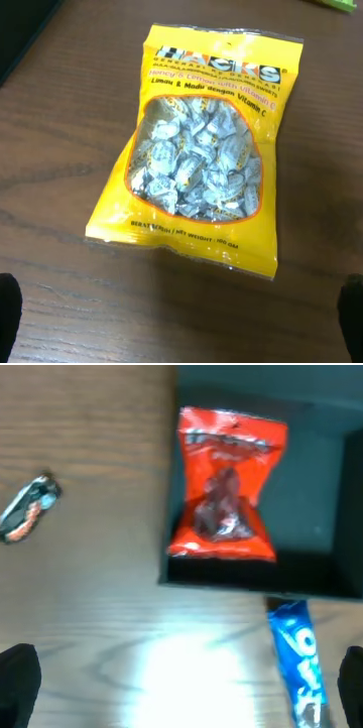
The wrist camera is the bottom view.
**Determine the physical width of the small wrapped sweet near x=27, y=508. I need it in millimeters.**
36

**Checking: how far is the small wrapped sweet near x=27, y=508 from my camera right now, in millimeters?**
339

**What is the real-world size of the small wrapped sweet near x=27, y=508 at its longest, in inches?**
3

